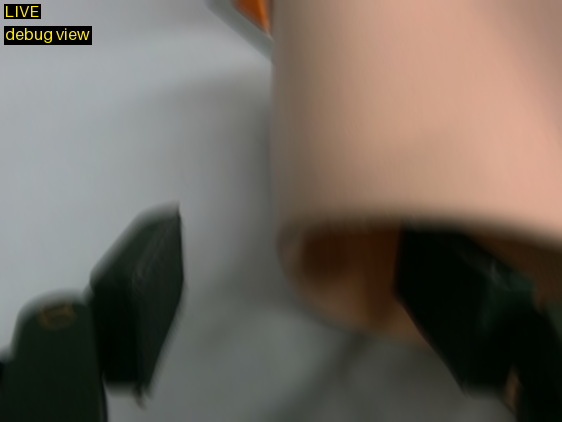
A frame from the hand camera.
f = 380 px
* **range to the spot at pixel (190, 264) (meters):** 0.133
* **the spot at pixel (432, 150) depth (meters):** 0.066
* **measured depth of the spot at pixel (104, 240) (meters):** 0.132
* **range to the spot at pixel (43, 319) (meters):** 0.063
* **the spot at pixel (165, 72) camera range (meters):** 0.202
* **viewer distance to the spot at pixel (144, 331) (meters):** 0.069
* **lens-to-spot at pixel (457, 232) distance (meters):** 0.084
